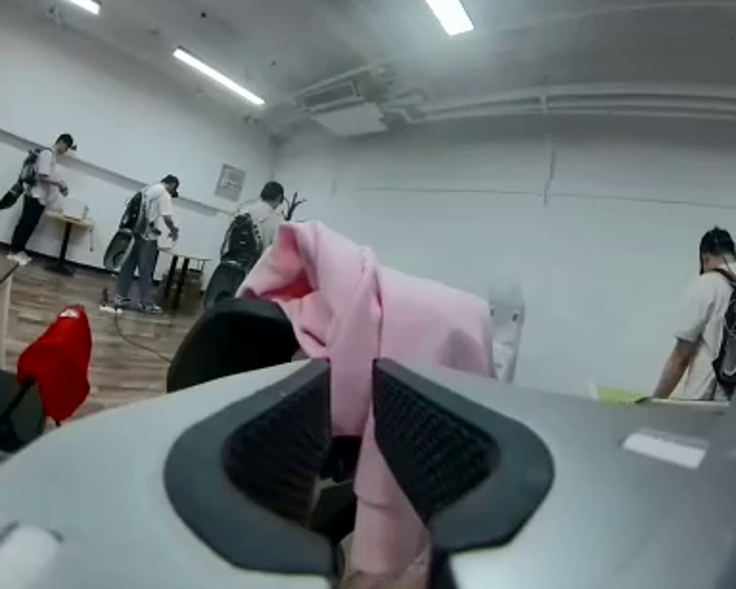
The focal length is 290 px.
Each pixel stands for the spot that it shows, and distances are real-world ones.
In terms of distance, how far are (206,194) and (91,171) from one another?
1.823 m

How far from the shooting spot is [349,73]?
2.312 metres

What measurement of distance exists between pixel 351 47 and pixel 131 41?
3122mm

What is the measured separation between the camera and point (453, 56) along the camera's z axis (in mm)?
2293

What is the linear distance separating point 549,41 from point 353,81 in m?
2.039

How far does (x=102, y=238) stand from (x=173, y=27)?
3079 mm

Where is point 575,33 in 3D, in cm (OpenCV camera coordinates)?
(196.1, -218.2, 160.6)

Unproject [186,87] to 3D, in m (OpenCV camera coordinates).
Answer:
(-2.857, -3.084, 3.240)

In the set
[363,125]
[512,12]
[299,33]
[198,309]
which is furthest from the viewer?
[198,309]

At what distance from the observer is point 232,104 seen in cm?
377.0

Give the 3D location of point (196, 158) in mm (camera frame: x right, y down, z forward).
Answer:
(-2777, -2072, 3828)

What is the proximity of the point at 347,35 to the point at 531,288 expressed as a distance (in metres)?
2.982

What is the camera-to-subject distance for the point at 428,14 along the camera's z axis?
1921 millimetres

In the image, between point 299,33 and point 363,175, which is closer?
point 299,33

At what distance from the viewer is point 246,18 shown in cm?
213.1

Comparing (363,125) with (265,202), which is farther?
(363,125)

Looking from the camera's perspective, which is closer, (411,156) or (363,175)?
(411,156)

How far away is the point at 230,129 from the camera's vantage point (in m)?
4.070

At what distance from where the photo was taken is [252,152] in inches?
177.98

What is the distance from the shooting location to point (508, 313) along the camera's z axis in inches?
86.64

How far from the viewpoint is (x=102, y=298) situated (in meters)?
2.624

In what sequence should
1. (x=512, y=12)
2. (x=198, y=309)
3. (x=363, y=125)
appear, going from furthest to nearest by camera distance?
(x=198, y=309) > (x=363, y=125) > (x=512, y=12)

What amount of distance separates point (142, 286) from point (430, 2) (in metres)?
3.907
